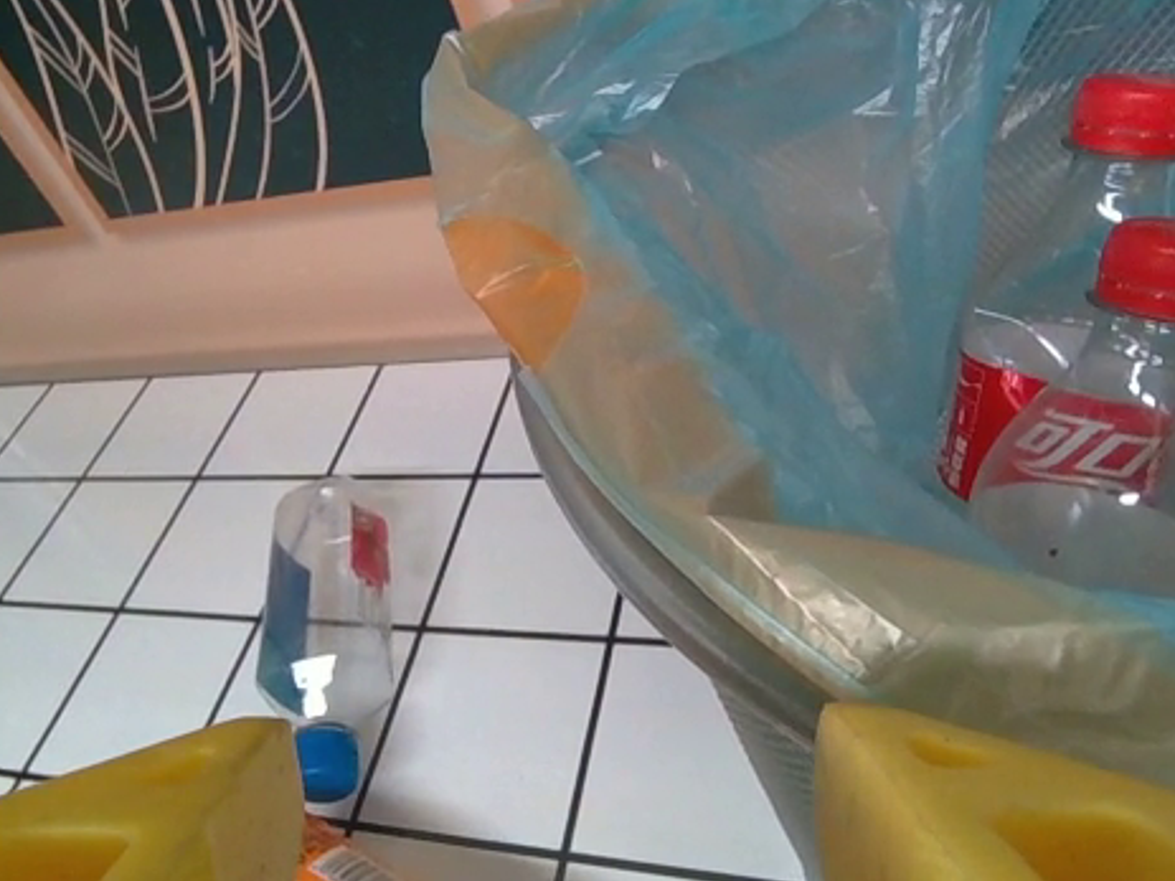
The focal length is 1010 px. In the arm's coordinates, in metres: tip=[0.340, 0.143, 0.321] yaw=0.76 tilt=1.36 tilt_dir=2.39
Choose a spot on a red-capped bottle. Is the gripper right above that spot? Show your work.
Red-capped bottle: at (1135, 123)
Spot straight below the gripper: below the picture
Error right in the picture ≈ 0.142 m
Error up in the picture ≈ 0.191 m
Picture right, in the arm's axes = (cos(yaw), sin(yaw)) = (cos(0.76), sin(0.76)) = (0.725, 0.689)
Picture up, in the arm's axes = (-sin(yaw), cos(yaw)) = (-0.689, 0.725)
Move = error right · picture right + error up · picture up = 0.142 · (0.725, 0.689) + 0.191 · (-0.689, 0.725) = (-0.029, 0.236) m
Target = tip + move = (0.340, 0.143) + (-0.029, 0.236) = (0.311, 0.379) m
Length of the move = √((-0.029)² + 0.236²) = 0.238 m
Lined up (within 0.02 m)? 0.238 ≥ 0.02, so no
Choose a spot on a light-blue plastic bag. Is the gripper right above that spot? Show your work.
Light-blue plastic bag: at (737, 161)
Spot straight below the gripper: below the picture
Error right in the picture ≈ 0.040 m
Error up in the picture ≈ 0.176 m
Picture right, in the arm's axes = (cos(yaw), sin(yaw)) = (cos(0.76), sin(0.76)) = (0.725, 0.689)
Picture up, in the arm's axes = (-sin(yaw), cos(yaw)) = (-0.689, 0.725)
Move = error right · picture right + error up · picture up = 0.040 · (0.725, 0.689) + 0.176 · (-0.689, 0.725) = (-0.092, 0.155) m
Target = tip + move = (0.340, 0.143) + (-0.092, 0.155) = (0.248, 0.298) m
Length of the move = √((-0.092)² + 0.155²) = 0.180 m
Lined up (within 0.02 m)? 0.180 ≥ 0.02, so no
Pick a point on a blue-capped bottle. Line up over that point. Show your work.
Blue-capped bottle: at (323, 635)
Spot straight below the gripper: below the picture
Error right in the picture ≈ -0.178 m
Error up in the picture ≈ 0.237 m
Picture right, in the arm's axes = (cos(yaw), sin(yaw)) = (cos(0.76), sin(0.76)) = (0.725, 0.689)
Picture up, in the arm's axes = (-sin(yaw), cos(yaw)) = (-0.689, 0.725)
Move = error right · picture right + error up · picture up = -0.178 · (0.725, 0.689) + 0.237 · (-0.689, 0.725) = (-0.292, 0.049) m
Target = tip + move = (0.340, 0.143) + (-0.292, 0.049) = (0.048, 0.192) m
Length of the move = √((-0.292)² + 0.049²) = 0.296 m
Lined up before moving (within 0.02 m)? 0.296 ≥ 0.02, so no
